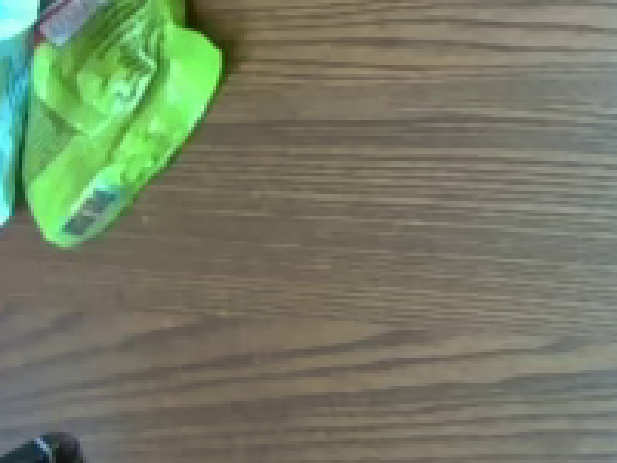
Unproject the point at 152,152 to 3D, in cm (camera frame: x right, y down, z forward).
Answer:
(-6.7, -3.7, 48.3)

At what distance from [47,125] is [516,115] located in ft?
0.674

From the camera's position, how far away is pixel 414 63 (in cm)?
41.8

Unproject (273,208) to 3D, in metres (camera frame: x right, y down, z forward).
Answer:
(-0.014, -0.011, 0.471)

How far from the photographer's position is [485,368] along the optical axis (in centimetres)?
42.6

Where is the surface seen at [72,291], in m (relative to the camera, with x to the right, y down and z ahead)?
(-0.111, 0.028, 0.546)

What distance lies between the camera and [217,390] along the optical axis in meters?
0.507

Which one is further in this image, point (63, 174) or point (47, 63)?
point (63, 174)

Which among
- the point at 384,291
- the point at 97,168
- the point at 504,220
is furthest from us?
the point at 97,168

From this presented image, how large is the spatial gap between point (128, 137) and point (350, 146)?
0.101 m

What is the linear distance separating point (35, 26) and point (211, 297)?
0.471 ft

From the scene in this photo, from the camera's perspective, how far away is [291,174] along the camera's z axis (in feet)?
1.516

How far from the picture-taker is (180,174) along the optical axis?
0.496 m

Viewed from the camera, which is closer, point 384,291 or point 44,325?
point 384,291

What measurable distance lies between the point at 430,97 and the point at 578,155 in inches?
2.71

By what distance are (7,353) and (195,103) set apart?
189 millimetres

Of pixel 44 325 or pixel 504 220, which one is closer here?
pixel 504 220

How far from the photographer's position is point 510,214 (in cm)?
40.7

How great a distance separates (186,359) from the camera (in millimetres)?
514

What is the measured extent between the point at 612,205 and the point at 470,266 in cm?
6.9

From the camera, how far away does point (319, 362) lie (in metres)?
0.472

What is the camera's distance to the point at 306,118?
452 millimetres

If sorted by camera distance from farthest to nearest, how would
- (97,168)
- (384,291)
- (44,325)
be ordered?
1. (44,325)
2. (97,168)
3. (384,291)
